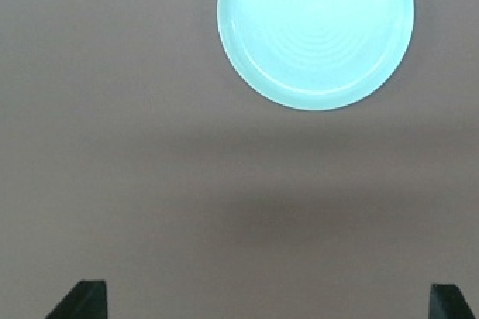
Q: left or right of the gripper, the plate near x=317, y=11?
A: right
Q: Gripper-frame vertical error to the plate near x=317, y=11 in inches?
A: 4.1 up
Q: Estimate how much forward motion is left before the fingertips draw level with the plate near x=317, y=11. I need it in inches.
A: 14.7
